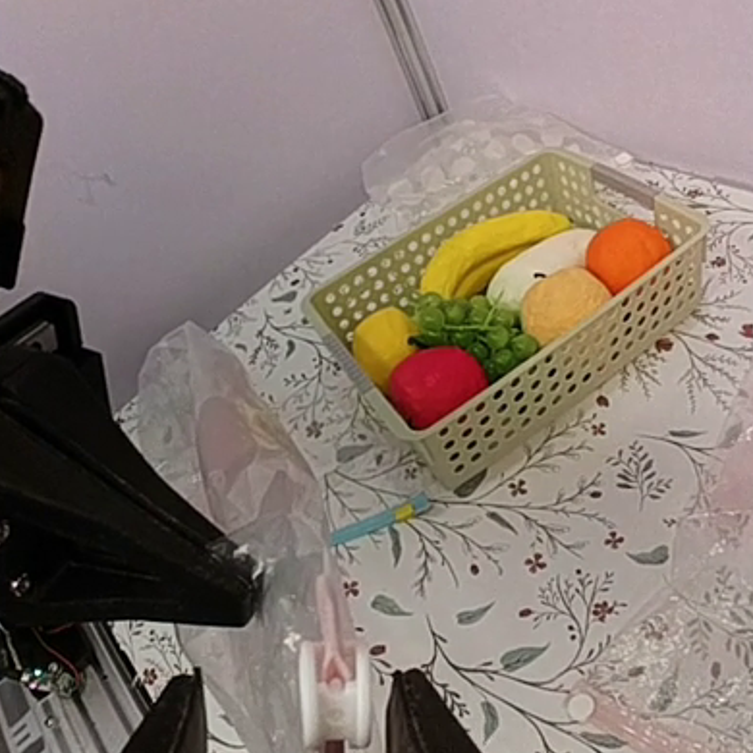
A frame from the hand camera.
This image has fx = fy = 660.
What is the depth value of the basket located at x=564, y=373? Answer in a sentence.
The distance from the camera to the basket located at x=564, y=373 is 0.439 metres.

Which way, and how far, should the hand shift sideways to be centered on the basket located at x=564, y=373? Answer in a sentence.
The side offset from the fingertips to the basket located at x=564, y=373 works out to 0.197 metres right.

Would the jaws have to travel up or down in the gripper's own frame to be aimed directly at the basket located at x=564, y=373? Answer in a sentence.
In the gripper's own frame, the vertical direction toward the basket located at x=564, y=373 is down.

